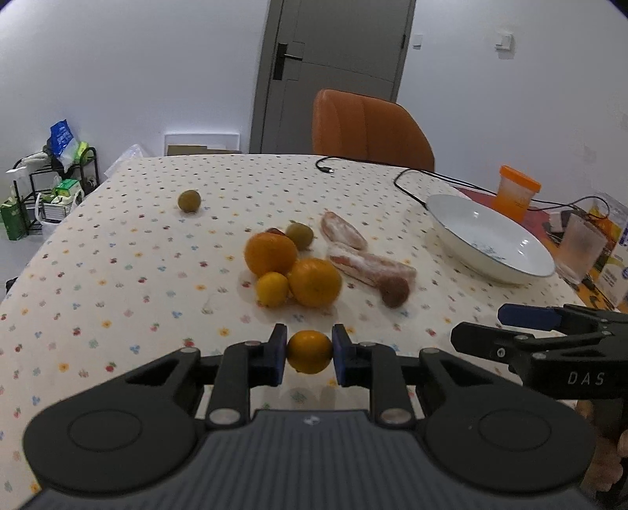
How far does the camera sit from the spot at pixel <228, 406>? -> 6.4 cm
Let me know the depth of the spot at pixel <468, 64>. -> 100.9 cm
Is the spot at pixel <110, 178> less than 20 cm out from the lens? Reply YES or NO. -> NO
